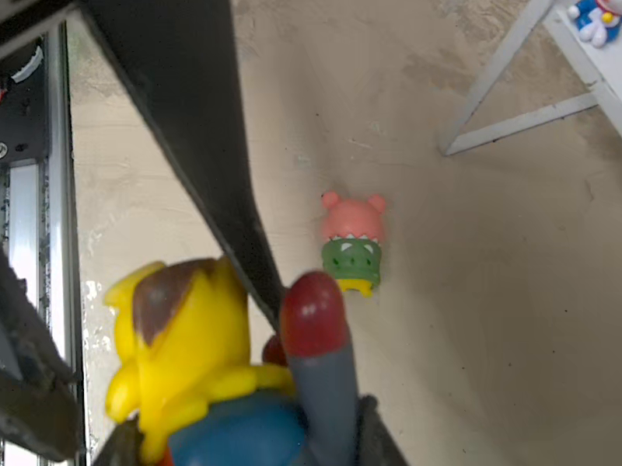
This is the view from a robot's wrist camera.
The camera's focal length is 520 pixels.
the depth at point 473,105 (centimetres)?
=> about 36.3 cm
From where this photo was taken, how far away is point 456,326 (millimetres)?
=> about 389 mm
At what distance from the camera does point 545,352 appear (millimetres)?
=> about 390 mm
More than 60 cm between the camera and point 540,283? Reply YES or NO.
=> NO
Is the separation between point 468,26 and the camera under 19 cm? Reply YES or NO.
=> NO
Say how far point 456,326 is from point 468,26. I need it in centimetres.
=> about 25.3 cm
